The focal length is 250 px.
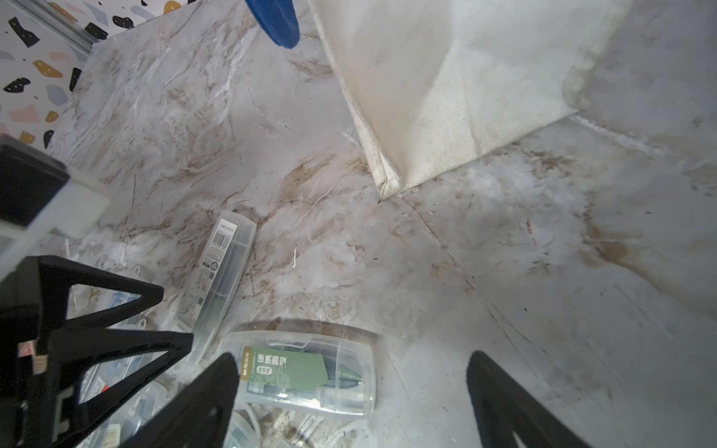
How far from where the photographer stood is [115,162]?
1.248 feet

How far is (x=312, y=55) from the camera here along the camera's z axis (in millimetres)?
283

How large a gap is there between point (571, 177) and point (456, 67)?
0.099 m

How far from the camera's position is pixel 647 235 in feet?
0.460

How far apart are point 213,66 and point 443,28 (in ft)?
1.145

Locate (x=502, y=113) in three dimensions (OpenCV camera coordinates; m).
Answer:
(0.100, -0.068, 0.168)

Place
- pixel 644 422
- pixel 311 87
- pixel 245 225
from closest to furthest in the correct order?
pixel 644 422 < pixel 245 225 < pixel 311 87

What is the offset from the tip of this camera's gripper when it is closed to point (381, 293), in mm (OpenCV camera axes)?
(20, -2, 90)

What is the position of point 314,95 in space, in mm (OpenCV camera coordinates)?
(-41, -125, 265)

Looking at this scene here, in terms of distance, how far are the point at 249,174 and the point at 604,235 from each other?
0.956 ft

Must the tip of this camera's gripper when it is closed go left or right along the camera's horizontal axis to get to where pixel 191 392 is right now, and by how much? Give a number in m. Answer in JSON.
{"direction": "left", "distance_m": 0.047}

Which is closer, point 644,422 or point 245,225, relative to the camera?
point 644,422

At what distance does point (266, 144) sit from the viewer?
272 mm

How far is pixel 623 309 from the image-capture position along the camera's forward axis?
136mm

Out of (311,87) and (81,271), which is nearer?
(81,271)

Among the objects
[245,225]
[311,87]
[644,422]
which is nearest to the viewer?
[644,422]

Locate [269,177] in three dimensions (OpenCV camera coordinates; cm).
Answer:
(-8.6, -4.3, 25.7)

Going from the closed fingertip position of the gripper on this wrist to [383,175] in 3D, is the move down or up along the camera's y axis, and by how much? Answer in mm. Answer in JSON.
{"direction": "up", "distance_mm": 84}

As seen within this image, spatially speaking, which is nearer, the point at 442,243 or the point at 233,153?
the point at 442,243

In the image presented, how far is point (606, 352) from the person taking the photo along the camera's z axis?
0.134 meters

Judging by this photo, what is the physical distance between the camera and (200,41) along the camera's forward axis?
1.268ft

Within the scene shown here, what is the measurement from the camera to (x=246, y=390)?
196mm

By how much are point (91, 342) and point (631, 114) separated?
1.127ft

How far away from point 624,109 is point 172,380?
0.406m

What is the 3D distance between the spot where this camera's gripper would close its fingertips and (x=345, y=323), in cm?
9.6

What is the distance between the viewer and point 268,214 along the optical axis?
0.804 feet

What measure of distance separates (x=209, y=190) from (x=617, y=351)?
1.160 feet
